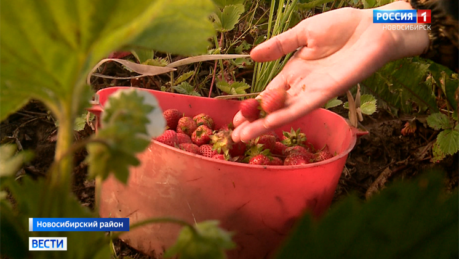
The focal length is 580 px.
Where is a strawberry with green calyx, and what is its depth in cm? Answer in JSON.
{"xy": [226, 143], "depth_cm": 49.3}
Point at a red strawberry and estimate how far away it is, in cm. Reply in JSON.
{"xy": [296, 160], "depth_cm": 48.8}
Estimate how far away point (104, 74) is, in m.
0.655
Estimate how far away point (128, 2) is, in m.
0.234
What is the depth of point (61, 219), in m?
0.247
